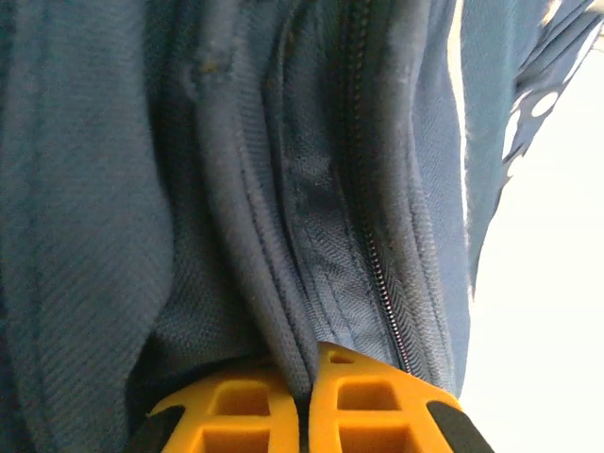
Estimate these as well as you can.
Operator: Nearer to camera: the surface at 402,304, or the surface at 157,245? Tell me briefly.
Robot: The surface at 157,245.
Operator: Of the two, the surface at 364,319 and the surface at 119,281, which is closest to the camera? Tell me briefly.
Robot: It looks like the surface at 119,281 is nearer.
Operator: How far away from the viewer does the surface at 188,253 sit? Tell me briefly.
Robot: Its depth is about 6.6 cm.
